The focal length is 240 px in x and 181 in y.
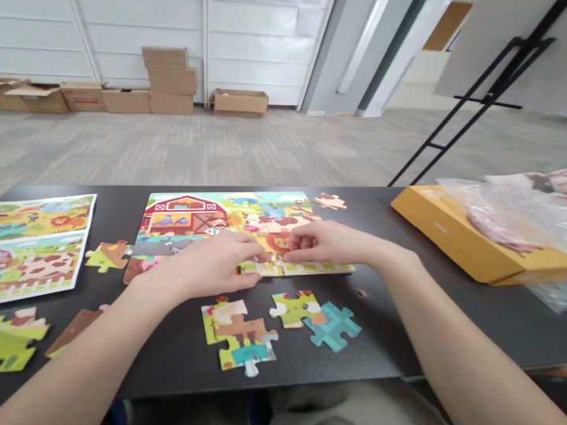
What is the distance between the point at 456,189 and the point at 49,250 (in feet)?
2.191

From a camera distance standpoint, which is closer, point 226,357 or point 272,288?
point 226,357

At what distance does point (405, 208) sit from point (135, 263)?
487mm

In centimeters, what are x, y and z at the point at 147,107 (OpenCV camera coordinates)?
(-135.7, -140.2, 208.3)

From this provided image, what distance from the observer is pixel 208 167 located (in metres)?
1.575

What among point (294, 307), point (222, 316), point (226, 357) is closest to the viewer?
point (226, 357)

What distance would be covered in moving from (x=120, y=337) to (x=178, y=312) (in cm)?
9.7

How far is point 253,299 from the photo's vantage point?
0.312m

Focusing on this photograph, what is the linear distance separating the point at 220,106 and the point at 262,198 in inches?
96.63

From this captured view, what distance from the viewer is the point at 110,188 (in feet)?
4.009

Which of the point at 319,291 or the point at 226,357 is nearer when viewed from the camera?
the point at 226,357

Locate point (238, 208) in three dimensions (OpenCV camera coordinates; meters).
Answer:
(-0.083, -0.009, 0.434)

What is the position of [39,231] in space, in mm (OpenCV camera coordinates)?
(-376, 43, 308)

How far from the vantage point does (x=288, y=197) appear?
0.493 meters

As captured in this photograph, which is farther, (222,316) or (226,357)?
(222,316)

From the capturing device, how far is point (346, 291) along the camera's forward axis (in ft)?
1.177

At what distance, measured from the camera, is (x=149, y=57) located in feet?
5.767

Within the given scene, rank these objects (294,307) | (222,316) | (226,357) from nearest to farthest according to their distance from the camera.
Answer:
(226,357) → (222,316) → (294,307)

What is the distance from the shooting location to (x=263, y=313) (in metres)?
0.300

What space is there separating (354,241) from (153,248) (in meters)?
0.270

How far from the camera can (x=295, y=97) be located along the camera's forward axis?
107.80 inches

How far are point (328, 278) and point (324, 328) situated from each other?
8.4 cm

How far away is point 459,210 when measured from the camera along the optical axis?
464 millimetres
